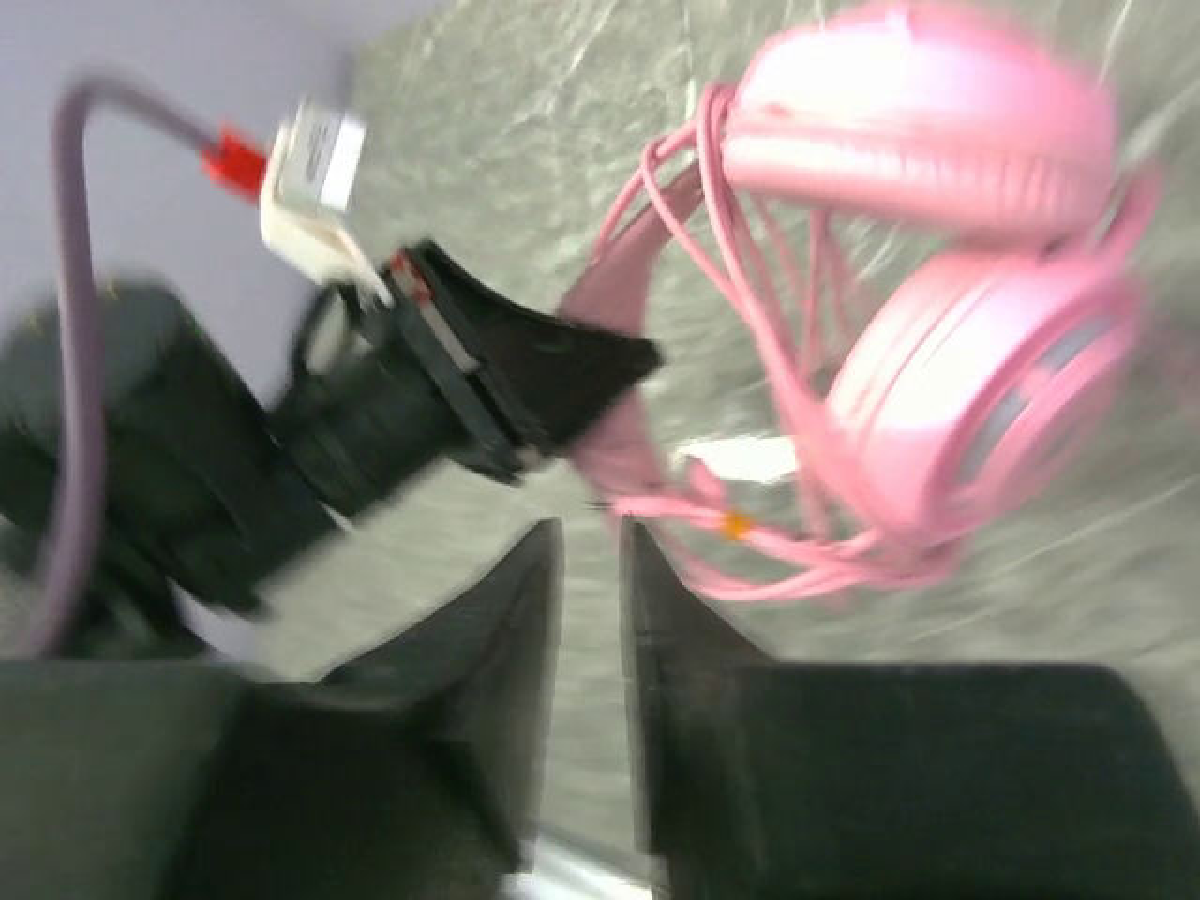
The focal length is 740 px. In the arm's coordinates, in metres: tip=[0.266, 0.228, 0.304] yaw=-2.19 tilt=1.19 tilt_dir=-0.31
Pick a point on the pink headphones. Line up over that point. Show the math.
Pink headphones: at (919, 113)
Where the gripper would land: (825, 563)
Error right in the picture ≈ 0.059 m
Error up in the picture ≈ 0.102 m
Picture right, in the arm's axes = (cos(yaw), sin(yaw)) = (cos(-2.19), sin(-2.19)) = (-0.580, -0.814)
Picture up, in the arm's axes = (-sin(yaw), cos(yaw)) = (0.814, -0.580)
Move = error right × picture right + error up × picture up = 0.059 × (-0.580, -0.814) + 0.102 × (0.814, -0.580) = (0.049, -0.107) m
Goal = tip + move = (0.266, 0.228) + (0.049, -0.107) = (0.315, 0.121) m
Length of the move = √(0.049² + (-0.107)²) = 0.118 m
Lined up already (within 0.02 m)? 0.118 ≥ 0.02, so no
